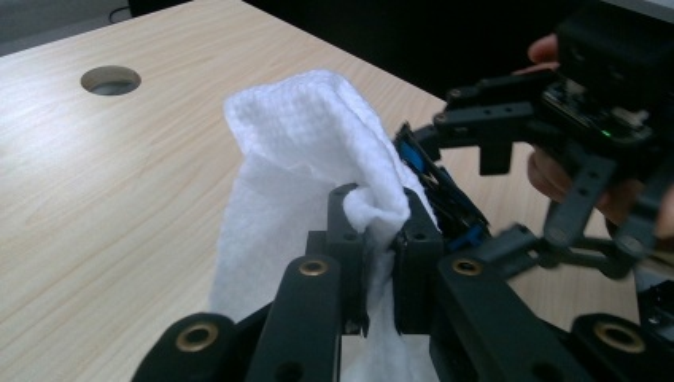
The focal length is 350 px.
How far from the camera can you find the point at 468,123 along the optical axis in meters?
0.186

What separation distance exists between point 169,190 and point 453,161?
277mm

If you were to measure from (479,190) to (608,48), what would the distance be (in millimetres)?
223

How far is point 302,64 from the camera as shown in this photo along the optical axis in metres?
0.426

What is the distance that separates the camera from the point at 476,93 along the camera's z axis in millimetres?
194

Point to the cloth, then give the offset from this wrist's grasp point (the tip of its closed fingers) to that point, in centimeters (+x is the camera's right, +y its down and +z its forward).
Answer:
(302, 159), offset (-2.3, -1.9, 1.8)

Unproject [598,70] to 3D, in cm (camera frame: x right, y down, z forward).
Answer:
(11.0, -5.1, 14.4)

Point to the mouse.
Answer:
(445, 198)

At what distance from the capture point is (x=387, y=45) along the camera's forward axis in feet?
1.913

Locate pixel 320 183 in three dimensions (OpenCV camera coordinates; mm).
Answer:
(-6, -3, 130)

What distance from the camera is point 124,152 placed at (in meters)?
0.280

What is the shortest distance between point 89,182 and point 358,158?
24.6 cm

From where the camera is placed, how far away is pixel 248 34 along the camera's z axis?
1.457 ft

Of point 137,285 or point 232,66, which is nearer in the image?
point 137,285

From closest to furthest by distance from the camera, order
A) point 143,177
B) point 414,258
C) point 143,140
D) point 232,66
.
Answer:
point 414,258 → point 143,177 → point 143,140 → point 232,66

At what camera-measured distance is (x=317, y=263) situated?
0.241 ft

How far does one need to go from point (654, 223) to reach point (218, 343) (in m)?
0.166

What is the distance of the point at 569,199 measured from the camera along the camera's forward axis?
0.146 m

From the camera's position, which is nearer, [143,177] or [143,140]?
[143,177]
